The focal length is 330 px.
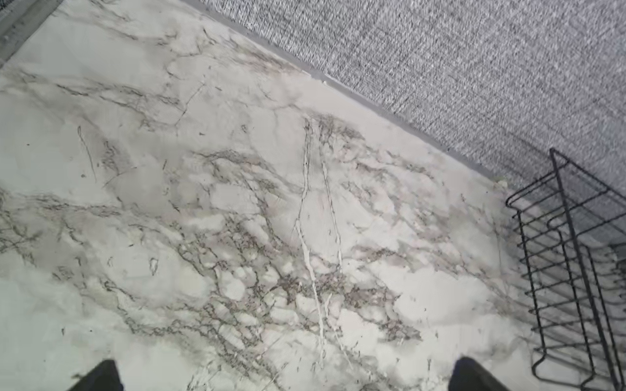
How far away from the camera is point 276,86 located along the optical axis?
0.485m

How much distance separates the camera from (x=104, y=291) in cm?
28.4

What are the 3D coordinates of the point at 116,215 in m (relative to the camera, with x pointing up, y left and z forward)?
(-0.019, 0.195, 0.312)

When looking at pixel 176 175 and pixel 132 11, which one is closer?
pixel 176 175

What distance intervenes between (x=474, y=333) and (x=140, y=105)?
0.521 metres

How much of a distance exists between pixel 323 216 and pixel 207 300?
0.586 ft

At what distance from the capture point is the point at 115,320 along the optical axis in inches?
11.05

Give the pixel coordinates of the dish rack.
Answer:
[597, 295]

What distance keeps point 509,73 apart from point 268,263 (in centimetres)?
47.3

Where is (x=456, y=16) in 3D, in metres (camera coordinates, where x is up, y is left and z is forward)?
(0.240, -0.202, 0.492)

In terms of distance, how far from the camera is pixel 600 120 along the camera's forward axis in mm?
602

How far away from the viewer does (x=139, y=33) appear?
0.401m

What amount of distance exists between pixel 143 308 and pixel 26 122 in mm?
206

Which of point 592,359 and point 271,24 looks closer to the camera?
point 271,24

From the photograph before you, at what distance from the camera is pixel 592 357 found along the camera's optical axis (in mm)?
609

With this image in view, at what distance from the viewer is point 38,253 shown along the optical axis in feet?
0.882

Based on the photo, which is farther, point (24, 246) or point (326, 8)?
point (326, 8)

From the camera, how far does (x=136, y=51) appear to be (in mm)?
390
